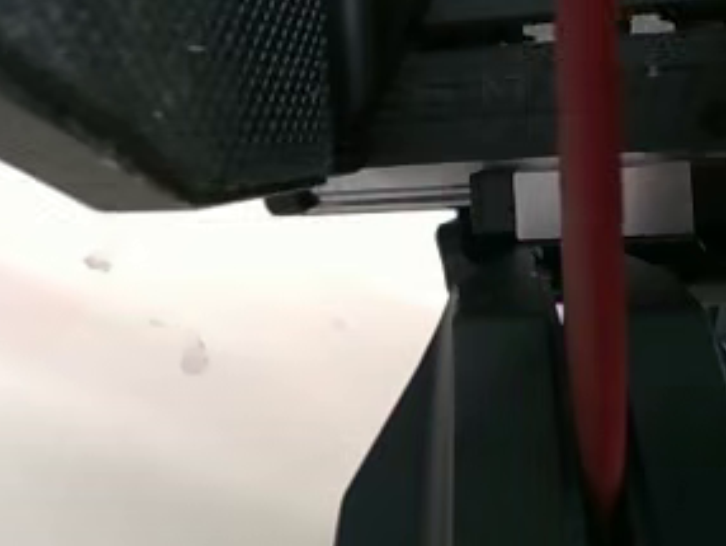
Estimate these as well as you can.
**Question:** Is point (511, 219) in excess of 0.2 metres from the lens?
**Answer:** No

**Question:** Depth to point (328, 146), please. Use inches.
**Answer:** Maybe 4.0 inches.

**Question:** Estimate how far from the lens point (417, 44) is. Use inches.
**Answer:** Estimated at 4.3 inches.

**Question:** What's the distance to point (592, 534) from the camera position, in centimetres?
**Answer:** 6.3 centimetres or so.

